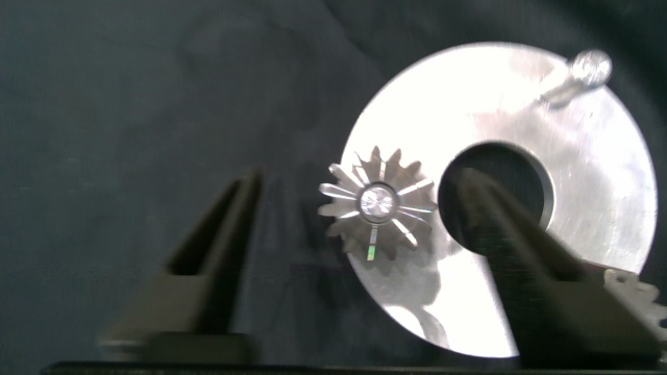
The camera is separated from the small silver toothed gear at pixel (376, 203) by 128 mm.
The z-distance from the camera to the spot at pixel (256, 97) is 153 mm.
In this image, the depth of the spot at pixel (535, 139) is roughly 141 mm.
The estimated distance from the small silver toothed gear at pixel (376, 203) to the spot at pixel (540, 196) is 75 mm.
The distance from the spot at pixel (489, 220) to the spot at pixel (246, 357) is 78 mm.
In terms of distance to the camera, between the spot at pixel (246, 357) and the spot at pixel (452, 305) the larger belongs to the spot at pixel (452, 305).
From the lens, the spot at pixel (588, 84) is about 126 mm away.
